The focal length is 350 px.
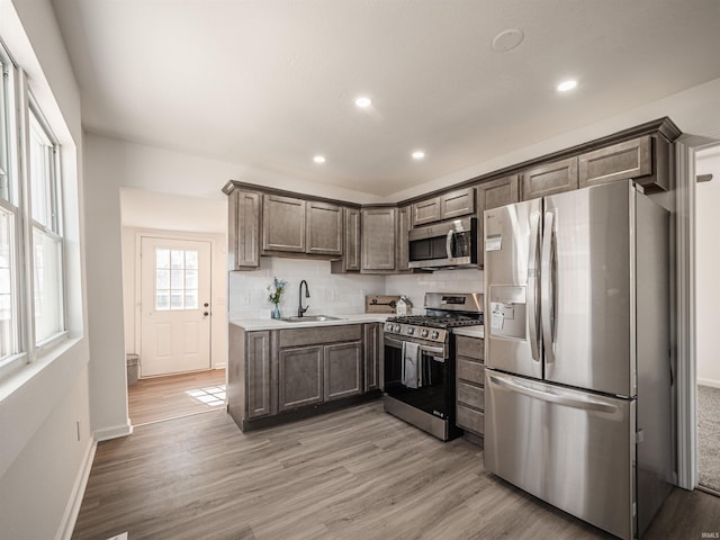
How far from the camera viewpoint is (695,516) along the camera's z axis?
6.48ft

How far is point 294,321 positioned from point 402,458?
5.37ft

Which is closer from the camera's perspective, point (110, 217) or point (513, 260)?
point (513, 260)

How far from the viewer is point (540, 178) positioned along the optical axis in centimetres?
268

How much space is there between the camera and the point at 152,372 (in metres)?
4.97

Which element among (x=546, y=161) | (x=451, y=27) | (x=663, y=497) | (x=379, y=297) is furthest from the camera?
(x=379, y=297)

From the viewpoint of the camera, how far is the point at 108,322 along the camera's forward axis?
9.80 ft

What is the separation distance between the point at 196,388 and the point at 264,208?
8.40 ft

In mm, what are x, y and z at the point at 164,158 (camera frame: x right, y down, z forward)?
(-1837, -1054, 3277)

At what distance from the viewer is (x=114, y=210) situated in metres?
3.02

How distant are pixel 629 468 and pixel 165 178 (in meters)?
3.99

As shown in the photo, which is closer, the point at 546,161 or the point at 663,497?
the point at 663,497

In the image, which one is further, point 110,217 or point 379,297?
point 379,297

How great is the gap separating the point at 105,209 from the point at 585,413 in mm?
3796

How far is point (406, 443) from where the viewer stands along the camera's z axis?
9.41ft

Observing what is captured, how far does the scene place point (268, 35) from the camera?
1754mm

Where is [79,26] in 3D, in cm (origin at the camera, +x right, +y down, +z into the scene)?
(-137, -119, 170)

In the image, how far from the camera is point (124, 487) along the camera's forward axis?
2246 mm

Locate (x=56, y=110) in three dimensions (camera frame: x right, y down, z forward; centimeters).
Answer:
(-149, -78, 171)

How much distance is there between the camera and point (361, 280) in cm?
457

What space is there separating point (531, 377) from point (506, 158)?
2.14 metres

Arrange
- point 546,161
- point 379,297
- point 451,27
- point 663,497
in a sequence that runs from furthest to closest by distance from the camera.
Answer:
point 379,297 > point 546,161 > point 663,497 > point 451,27

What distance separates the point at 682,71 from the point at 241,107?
2773 mm
